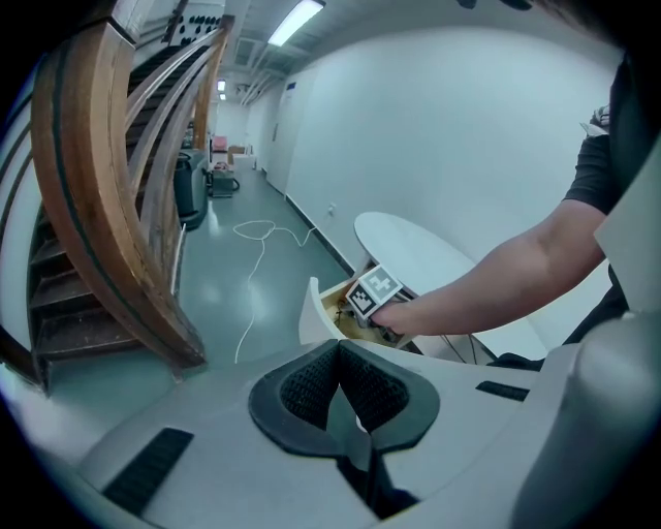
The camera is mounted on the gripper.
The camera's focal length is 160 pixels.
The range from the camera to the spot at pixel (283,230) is 1.68 meters.
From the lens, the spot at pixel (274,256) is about 1.34 meters away.
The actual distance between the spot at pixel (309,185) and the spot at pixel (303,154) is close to 0.47 meters.
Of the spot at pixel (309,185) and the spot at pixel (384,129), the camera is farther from the spot at pixel (309,185).
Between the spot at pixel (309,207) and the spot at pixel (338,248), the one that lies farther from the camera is the spot at pixel (309,207).
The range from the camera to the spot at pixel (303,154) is 1.75 meters.
